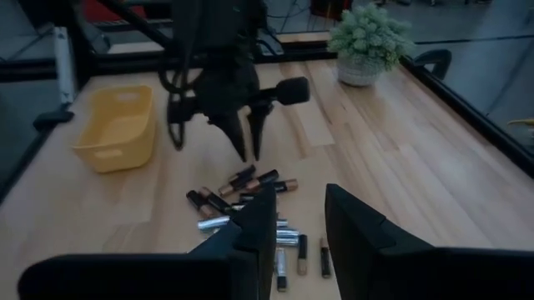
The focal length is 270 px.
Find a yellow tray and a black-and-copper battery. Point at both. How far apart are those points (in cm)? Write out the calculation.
Yellow tray: pixel (113, 146), depth ≈ 35.5 cm
Black-and-copper battery: pixel (269, 177), depth ≈ 37.2 cm
Offset across the image ≈ 20.9 cm
Depth offset = 37.2 − 35.5 = 1.7 cm
Total distance = √(offset across the image² + depth offset²) = √(20.9² + 1.7²) = 21.0 cm
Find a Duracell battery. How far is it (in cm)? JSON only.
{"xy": [198, 202], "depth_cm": 33.9}
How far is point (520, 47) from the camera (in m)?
2.74
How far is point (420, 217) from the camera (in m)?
0.33
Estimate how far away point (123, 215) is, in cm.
33.8
